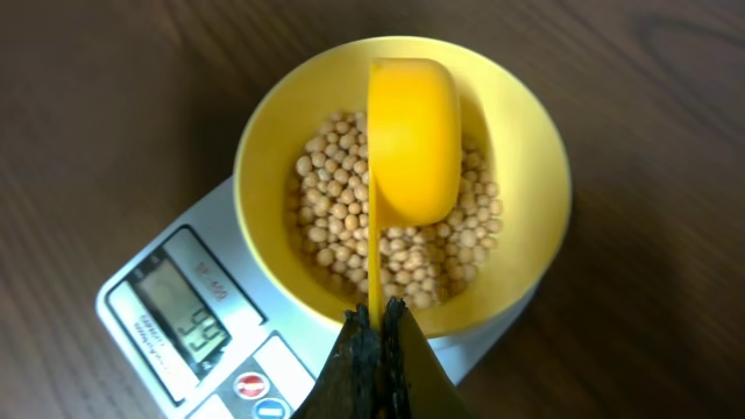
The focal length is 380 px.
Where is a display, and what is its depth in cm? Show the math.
Position in the image: (198, 329)
Endpoints: (167, 322), (198, 298)
Span in the image = √((198 - 167)² + (322 - 298)²) = 39 px
Physical span ≈ 1.9 cm
Depth = focal length · physical span / span in the image = 380 · 1.9 / 39 = 18.5 cm
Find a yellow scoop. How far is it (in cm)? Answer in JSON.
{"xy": [412, 98], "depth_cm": 12.0}
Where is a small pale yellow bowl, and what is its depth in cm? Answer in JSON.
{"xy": [505, 120], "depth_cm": 15.1}
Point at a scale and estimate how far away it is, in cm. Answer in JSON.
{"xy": [226, 348], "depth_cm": 17.4}
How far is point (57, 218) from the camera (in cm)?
21.9
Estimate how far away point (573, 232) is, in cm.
21.4
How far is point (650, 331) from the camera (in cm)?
19.4
